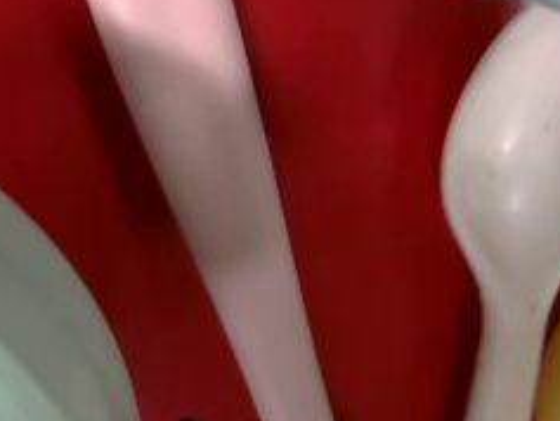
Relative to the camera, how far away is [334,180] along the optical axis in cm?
14.3

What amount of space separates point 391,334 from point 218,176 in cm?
5.0

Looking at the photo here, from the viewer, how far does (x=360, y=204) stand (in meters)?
0.14

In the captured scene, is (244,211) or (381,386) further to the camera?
(381,386)

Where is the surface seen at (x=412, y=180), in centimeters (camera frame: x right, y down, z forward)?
(2.4, -0.6, 14.8)

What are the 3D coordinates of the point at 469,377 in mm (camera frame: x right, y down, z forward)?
(36, 33, 161)

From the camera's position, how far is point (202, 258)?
0.13 m

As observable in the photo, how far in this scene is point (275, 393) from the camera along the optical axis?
0.457 feet

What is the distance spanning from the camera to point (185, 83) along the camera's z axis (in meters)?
0.12

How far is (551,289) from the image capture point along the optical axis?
0.505 ft

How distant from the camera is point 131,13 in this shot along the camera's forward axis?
0.12 metres

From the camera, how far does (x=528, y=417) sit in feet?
0.52

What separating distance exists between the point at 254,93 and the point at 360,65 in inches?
0.80

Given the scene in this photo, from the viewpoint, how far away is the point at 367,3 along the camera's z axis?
138 millimetres

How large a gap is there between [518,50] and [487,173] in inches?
0.87

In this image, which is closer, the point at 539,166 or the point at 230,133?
the point at 230,133

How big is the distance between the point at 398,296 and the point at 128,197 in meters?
0.06

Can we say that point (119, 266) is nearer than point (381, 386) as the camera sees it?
Yes

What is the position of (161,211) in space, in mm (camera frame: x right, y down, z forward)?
(-21, 0, 131)

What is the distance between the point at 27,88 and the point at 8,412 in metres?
0.05

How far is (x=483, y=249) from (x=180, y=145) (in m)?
0.06
